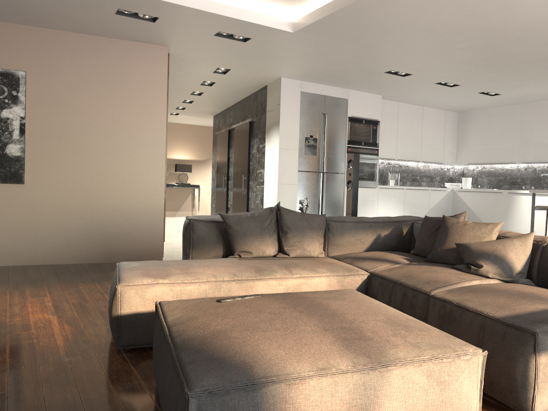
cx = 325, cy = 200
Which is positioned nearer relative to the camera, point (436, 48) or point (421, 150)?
point (436, 48)

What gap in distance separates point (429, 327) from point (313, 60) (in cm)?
455

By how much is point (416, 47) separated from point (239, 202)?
15.2ft

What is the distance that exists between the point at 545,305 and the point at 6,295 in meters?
3.85

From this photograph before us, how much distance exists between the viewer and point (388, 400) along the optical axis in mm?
1490

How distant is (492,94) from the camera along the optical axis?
750 cm

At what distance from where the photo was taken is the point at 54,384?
7.03 ft

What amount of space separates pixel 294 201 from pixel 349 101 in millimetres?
1854

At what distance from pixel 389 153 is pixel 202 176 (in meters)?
6.54

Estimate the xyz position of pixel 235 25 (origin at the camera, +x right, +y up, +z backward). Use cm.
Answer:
(-89, 173, -464)

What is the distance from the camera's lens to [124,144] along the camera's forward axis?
5.31 metres

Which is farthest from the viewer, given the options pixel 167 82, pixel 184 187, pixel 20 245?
pixel 184 187

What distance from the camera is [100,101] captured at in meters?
5.19

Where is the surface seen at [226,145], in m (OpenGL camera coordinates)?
(-2.04, 1.13, -9.64)

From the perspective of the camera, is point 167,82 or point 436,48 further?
point 167,82

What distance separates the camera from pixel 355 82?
6942 millimetres

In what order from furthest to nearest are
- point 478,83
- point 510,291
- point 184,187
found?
point 184,187 > point 478,83 > point 510,291

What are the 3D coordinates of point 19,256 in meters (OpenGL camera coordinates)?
(-3.21, -0.59, -4.94)

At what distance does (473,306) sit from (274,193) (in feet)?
16.2

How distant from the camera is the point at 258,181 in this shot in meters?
7.66

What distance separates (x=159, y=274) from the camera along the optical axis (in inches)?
107

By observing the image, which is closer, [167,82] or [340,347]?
[340,347]

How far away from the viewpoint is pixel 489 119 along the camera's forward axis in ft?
28.5
